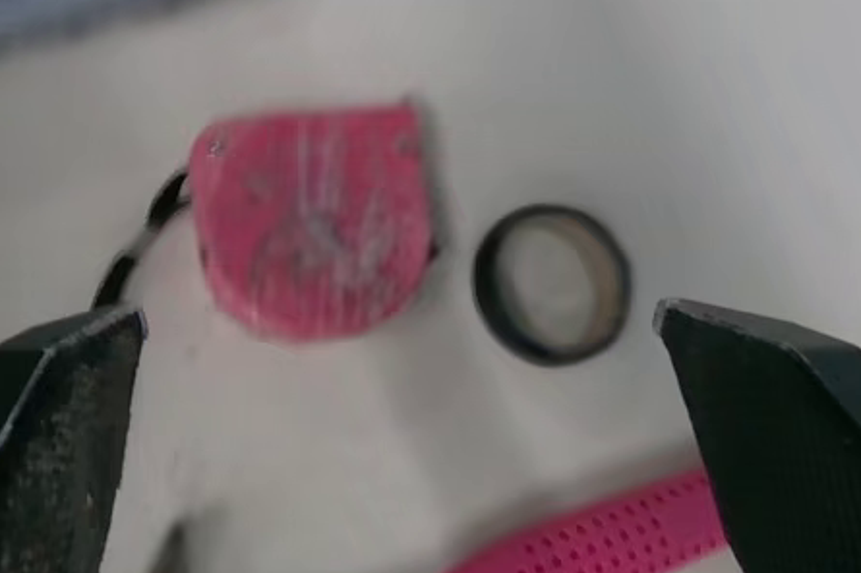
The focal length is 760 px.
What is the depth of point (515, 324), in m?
0.200
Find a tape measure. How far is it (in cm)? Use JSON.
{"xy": [312, 221], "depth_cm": 18.9}
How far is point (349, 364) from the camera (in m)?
0.190
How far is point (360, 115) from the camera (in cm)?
19.8
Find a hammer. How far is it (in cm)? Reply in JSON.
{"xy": [589, 552], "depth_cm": 18.3}
